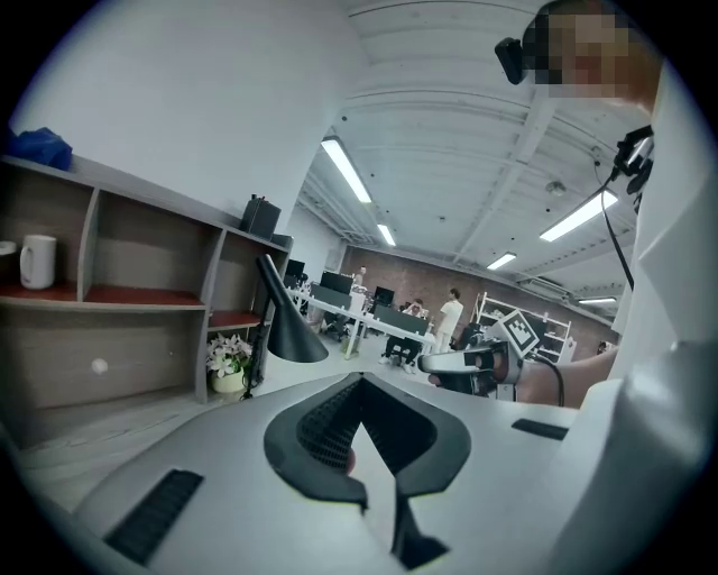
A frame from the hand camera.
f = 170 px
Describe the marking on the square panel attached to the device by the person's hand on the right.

black-and-white square marker pattern

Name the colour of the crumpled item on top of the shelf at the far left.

blue

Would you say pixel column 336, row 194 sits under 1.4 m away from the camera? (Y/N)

N

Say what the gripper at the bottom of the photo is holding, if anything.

nothing clearly visible

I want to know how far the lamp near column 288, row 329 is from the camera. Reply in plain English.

Approximately 0.38 m.

